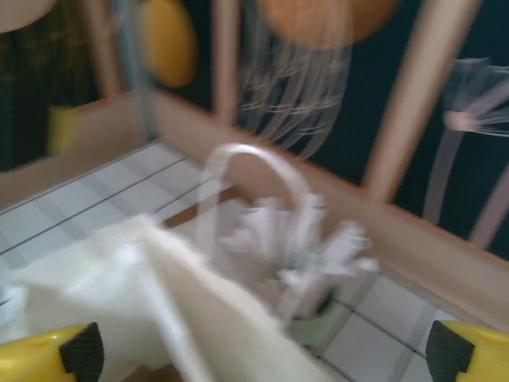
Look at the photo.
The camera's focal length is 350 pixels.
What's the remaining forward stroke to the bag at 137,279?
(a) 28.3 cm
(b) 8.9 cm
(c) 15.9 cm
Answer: (c)
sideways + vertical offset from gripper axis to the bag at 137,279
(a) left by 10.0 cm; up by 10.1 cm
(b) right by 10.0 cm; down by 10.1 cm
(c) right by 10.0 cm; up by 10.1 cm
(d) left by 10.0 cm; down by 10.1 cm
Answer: (d)
